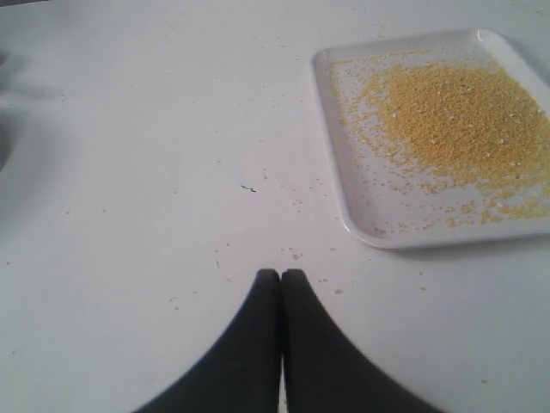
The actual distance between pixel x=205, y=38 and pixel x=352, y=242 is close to 34.8cm.
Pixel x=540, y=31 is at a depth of 44.1cm.
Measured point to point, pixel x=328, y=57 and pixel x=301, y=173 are 16.7cm apart.
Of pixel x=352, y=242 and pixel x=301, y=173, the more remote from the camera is pixel x=301, y=173.
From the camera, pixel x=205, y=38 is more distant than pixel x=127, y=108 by 9.1cm.
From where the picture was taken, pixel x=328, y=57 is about 44.0cm away.
